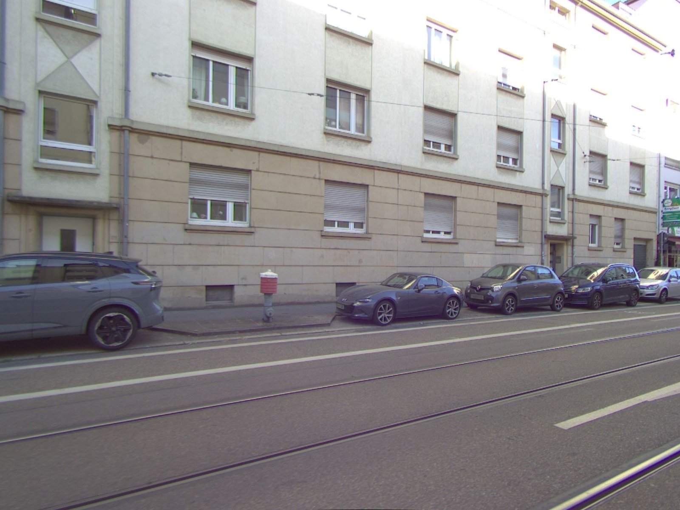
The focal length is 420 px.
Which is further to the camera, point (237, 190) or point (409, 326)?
point (237, 190)

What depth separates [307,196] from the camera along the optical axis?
13.5 meters

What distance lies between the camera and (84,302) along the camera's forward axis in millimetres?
7311

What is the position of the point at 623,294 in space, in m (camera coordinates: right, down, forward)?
(11.17, 1.51, 15.70)

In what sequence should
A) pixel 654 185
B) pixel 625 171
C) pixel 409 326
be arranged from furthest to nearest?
1. pixel 654 185
2. pixel 625 171
3. pixel 409 326

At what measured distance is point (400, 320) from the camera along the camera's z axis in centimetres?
1068

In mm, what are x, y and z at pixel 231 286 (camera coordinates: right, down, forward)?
(-3103, 873, 12346)

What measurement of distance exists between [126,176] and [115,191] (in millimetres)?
443

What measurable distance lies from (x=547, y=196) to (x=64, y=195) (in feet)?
62.4

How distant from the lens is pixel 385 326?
380 inches

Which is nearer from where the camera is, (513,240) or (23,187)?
(23,187)

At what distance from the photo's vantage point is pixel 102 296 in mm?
7413

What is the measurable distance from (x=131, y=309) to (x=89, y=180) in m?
4.73

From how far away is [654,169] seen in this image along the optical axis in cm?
2483

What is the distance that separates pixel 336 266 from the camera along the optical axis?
14.0 metres

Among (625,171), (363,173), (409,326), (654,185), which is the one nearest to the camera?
(409,326)

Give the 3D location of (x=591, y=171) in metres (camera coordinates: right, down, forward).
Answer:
(13.69, -4.39, 21.82)

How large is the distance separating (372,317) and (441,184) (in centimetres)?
791

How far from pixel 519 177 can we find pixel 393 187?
281 inches

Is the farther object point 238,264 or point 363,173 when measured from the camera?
point 363,173

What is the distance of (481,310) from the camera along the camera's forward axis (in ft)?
41.6

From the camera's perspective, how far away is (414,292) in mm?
10830

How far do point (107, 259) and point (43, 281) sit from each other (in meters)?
0.95
